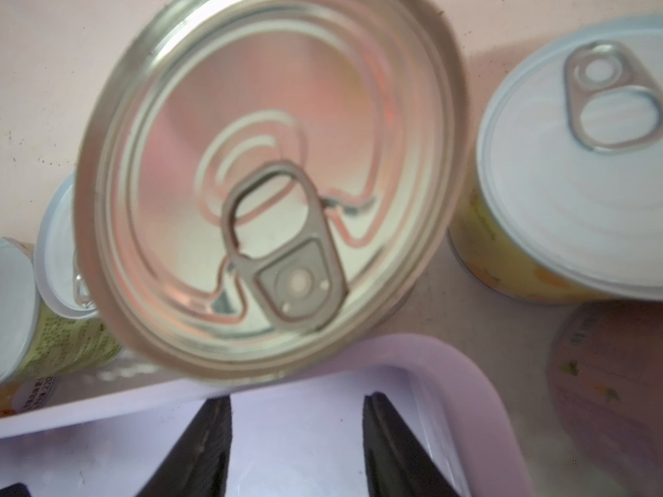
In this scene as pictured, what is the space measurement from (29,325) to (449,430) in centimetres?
19.0

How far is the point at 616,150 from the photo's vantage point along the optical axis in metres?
0.09

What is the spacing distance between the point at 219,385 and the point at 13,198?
33.4cm

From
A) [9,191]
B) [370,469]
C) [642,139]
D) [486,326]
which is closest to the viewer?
[370,469]

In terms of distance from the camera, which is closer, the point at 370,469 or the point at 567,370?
the point at 370,469

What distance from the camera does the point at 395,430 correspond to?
73 mm

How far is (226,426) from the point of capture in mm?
92

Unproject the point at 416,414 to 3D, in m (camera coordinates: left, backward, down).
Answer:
(-0.038, -0.139, 0.072)

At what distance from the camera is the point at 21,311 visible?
0.440 feet

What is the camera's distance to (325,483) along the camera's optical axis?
0.14m

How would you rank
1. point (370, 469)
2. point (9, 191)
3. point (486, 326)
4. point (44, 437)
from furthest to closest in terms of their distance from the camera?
point (9, 191), point (44, 437), point (486, 326), point (370, 469)

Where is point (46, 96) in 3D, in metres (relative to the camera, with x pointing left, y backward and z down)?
(0.283, -0.258, -0.141)

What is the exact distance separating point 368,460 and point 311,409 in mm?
91

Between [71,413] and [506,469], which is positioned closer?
[506,469]

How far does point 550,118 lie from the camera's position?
3.70 inches

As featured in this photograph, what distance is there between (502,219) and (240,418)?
0.510 feet

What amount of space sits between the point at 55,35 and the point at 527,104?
428 mm

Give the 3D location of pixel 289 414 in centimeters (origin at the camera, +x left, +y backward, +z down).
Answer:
(2.3, -15.2, 8.2)

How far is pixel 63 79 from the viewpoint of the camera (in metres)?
0.26

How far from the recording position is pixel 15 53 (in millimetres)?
288

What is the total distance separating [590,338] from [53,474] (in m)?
0.31

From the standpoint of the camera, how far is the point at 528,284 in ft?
0.35

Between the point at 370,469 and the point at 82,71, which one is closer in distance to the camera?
the point at 370,469
